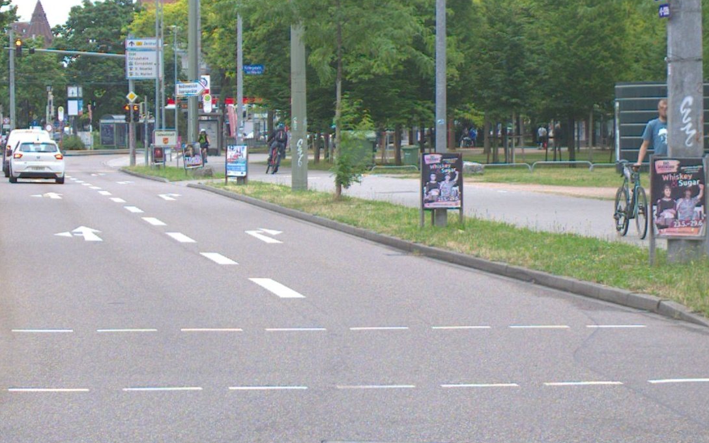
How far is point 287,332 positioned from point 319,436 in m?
6.15

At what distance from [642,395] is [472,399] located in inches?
42.0

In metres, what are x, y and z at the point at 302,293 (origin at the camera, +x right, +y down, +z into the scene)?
(-0.51, 0.70, 21.68)

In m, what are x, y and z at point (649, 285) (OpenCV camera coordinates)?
(2.87, 0.61, 21.88)

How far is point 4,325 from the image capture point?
17870 millimetres

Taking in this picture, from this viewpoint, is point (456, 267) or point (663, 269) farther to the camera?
point (456, 267)

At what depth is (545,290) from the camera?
2257cm

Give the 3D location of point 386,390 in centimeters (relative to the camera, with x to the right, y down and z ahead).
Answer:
(20, 104, 1383)

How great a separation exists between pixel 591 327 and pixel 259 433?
6.95 meters

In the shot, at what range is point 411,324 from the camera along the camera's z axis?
18.5m

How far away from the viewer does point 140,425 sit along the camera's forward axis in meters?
12.0

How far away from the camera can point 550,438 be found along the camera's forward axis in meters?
11.8

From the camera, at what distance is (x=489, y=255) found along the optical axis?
28.0 m

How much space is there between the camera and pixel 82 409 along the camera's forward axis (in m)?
12.7

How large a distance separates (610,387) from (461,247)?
15.6 meters

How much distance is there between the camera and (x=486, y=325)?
60.7ft

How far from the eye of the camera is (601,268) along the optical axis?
23686 mm

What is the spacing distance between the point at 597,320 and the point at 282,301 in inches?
122

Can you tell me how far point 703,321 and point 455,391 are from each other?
5.82 meters
